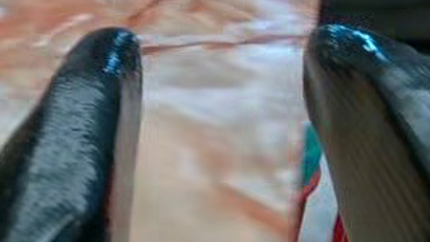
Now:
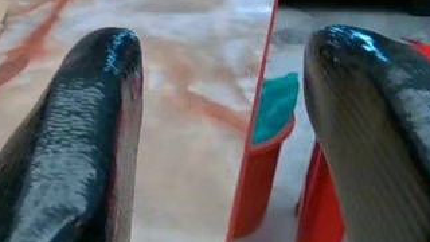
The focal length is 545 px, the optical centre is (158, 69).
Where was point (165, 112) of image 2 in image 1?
[200, 208]
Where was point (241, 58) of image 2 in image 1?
[278, 144]
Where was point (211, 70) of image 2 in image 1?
[247, 158]
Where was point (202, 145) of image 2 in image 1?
out of view
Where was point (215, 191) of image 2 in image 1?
out of view
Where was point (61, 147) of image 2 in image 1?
on the gripper
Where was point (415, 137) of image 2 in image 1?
on the gripper
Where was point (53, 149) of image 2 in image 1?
on the gripper
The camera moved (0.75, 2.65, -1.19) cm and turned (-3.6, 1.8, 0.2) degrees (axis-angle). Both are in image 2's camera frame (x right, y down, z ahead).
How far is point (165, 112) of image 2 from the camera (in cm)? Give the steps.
In image 1: (200, 208)
Lens distortion: small
Corrected for the turn = (200, 208) rotated by (3.6, -1.8, -0.2) degrees = (183, 172)
Parallax in y = 172 − 112 = 60 px
Pixels from centre = 172 − 69 = 103 px
Depth = (focal length × move down − pixels from centre × move ahead) ÷ parallax = (545 × 2.65 − 103 × (-1.19)) ÷ 60 = (1444.25 − (-122.57)) ÷ 60 = 1566.82 ÷ 60 = 26.1 cm
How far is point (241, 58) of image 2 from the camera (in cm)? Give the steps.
In image 1: (278, 144)
Lens distortion: small
Corrected for the turn = (278, 144) rotated by (3.6, -1.8, -0.2) degrees = (260, 109)
Parallax in y = 109 − 58 = 51 px
Pixels from centre = 109 − 69 = 40 px
Depth = (focal length × move down − pixels from centre × move ahead) ÷ parallax = (545 × 2.65 − 40 × (-1.19)) ÷ 51 = (1444.25 − (-47.6)) ÷ 51 = 1491.85 ÷ 51 = 29.3 cm
